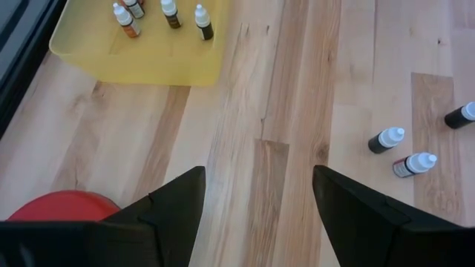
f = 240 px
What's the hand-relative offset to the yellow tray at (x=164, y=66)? 9.3 cm left; 3.7 cm up; 17.7 cm forward
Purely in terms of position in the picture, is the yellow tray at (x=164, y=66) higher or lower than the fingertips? higher
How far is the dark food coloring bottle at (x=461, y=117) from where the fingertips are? 26.1 cm
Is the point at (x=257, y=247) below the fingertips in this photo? yes
